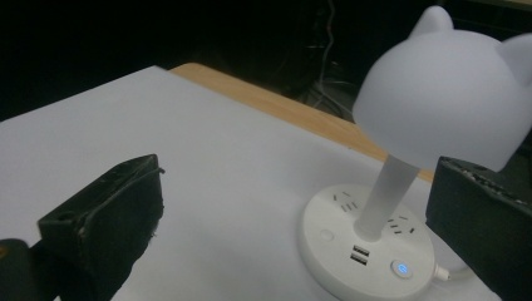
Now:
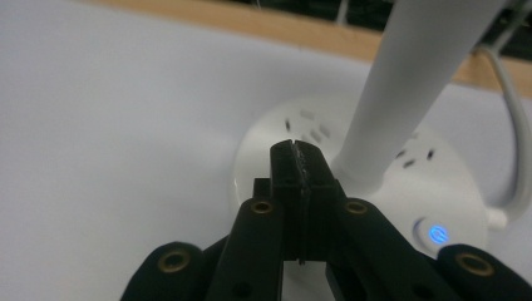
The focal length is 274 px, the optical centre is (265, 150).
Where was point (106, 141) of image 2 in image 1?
[232, 184]
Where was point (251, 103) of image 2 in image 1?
[314, 179]
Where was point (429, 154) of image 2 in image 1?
[411, 230]
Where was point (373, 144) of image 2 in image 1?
[373, 216]
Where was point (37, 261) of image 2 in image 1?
[200, 238]
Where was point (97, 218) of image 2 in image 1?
[227, 224]
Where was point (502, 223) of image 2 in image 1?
[445, 277]
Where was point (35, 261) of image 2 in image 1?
[200, 237]
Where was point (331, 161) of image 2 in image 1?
[354, 221]
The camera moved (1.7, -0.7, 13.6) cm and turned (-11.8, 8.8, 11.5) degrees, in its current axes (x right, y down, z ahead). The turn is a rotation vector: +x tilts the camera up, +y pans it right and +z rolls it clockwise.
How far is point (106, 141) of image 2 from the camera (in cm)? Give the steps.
In image 1: (232, 184)
Lens distortion: small
With the camera's turn undone = (232, 184) rotated by (11.8, -8.8, -11.5) degrees = (191, 138)
Disparity in x = 191 − 106 = 85 px
Pixels from centre = 191 − 265 = -74 px
Depth = (focal length × move right − pixels from centre × move ahead) ÷ disparity = (274 × 1.7 − (-74) × 13.6) ÷ 85 = (465.8 − (-1006.4)) ÷ 85 = 1472.2 ÷ 85 = 17.3 cm
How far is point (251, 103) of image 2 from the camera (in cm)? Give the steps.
In image 1: (314, 179)
Lens distortion: small
With the camera's turn undone = (314, 179) rotated by (11.8, -8.8, -11.5) degrees = (271, 117)
Disparity in x = 271 − 251 = 20 px
Pixels from centre = 271 − 265 = 6 px
Depth = (focal length × move right − pixels from centre × move ahead) ÷ disparity = (274 × 1.7 − 6 × 13.6) ÷ 20 = (465.8 − 81.6) ÷ 20 = 384.2 ÷ 20 = 19.2 cm
